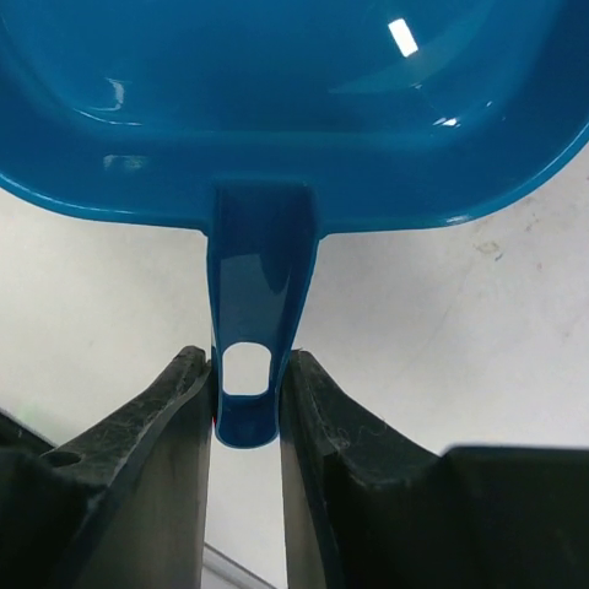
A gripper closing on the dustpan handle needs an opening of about 19 mm.
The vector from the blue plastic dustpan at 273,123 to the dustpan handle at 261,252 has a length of 28 mm.
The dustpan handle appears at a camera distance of 107 mm.
